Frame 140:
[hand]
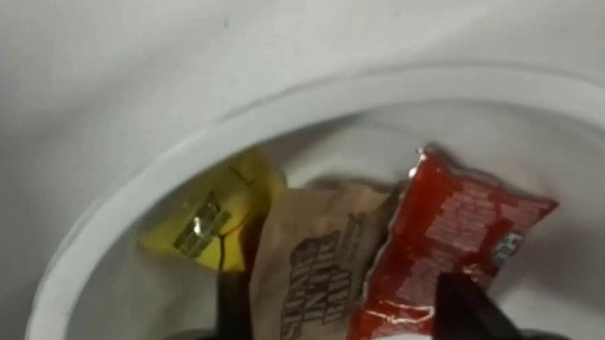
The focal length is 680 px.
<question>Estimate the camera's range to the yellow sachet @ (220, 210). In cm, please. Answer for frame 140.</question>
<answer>16.4 centimetres</answer>
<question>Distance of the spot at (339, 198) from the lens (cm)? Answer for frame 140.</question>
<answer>17.6 centimetres</answer>
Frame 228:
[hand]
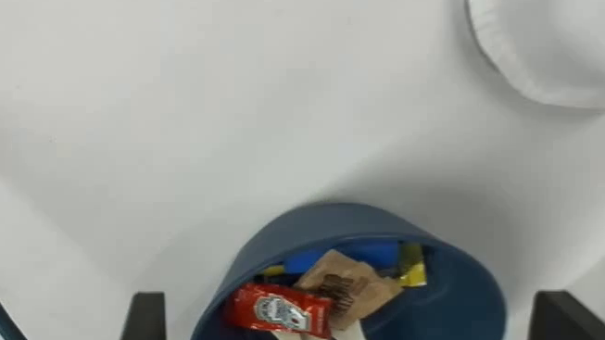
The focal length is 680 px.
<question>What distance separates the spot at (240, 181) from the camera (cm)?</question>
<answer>36.8 centimetres</answer>
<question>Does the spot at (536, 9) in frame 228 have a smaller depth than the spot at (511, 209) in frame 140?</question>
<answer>no</answer>
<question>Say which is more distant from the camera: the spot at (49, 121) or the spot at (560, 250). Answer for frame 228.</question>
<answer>the spot at (560, 250)</answer>
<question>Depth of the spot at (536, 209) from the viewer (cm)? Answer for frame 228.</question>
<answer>41.9 centimetres</answer>
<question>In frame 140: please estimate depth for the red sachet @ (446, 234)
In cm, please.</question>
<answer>18.2 centimetres</answer>
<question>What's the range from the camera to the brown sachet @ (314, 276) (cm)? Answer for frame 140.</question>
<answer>18.4 centimetres</answer>
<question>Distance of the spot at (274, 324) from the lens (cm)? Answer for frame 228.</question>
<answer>38.8 centimetres</answer>
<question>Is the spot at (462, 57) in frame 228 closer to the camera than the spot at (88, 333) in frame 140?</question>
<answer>no</answer>
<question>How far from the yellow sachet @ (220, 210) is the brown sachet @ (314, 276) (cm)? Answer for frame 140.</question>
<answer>3.6 centimetres</answer>
